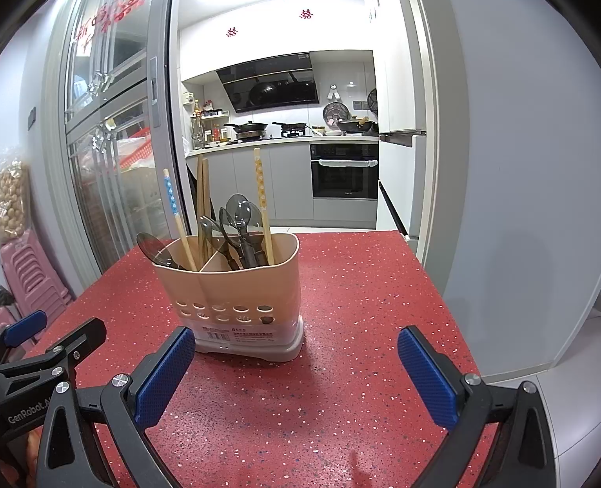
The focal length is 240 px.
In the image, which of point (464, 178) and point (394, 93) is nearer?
point (464, 178)

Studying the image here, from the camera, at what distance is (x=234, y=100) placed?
7.147ft

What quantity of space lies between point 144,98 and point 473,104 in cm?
80.6

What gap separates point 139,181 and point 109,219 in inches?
8.11

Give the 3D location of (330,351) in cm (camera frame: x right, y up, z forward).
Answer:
(3.7, -13.0, 27.2)

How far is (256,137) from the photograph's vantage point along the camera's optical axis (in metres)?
2.092

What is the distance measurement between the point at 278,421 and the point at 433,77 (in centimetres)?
56.6

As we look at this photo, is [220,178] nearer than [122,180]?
No

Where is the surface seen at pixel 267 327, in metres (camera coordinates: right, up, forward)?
(-0.034, -0.087, 0.240)

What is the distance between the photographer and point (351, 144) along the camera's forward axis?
177.0 cm

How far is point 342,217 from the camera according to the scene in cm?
204.8

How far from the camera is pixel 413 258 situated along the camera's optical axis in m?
0.456

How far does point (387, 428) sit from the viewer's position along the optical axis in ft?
0.554

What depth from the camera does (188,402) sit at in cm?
20.2

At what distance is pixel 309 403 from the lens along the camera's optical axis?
0.678 feet

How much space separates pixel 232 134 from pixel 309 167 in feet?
3.333

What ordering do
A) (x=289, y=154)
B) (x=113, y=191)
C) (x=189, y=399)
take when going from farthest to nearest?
(x=289, y=154) > (x=113, y=191) > (x=189, y=399)
